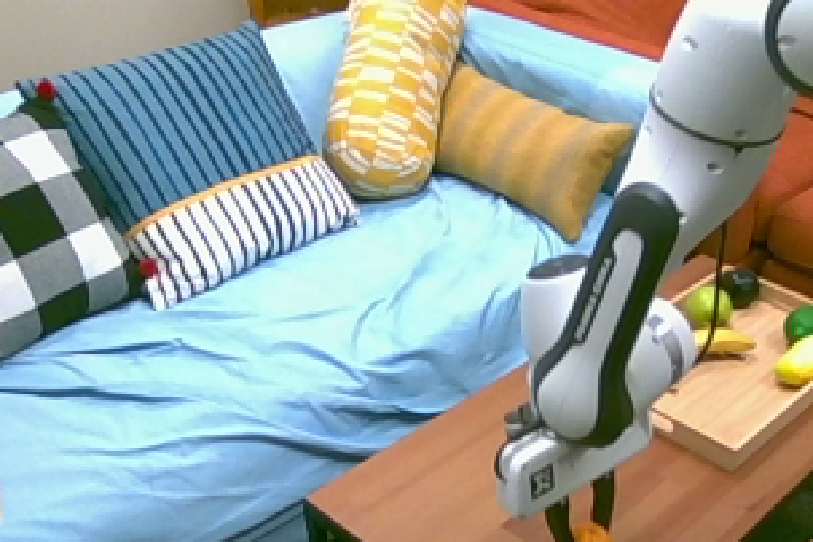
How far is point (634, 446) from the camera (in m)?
1.18
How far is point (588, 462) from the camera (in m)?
1.14
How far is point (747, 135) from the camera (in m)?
0.84
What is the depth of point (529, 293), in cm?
103.2
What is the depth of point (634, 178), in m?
0.87
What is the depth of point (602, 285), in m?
0.90
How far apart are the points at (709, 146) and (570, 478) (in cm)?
41.9
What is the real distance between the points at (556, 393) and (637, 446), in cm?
25.8
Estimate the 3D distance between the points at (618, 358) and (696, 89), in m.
0.23
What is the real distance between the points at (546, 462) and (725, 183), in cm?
37.2
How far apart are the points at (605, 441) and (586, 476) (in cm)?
19.0
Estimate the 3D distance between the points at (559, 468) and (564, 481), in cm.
2.0
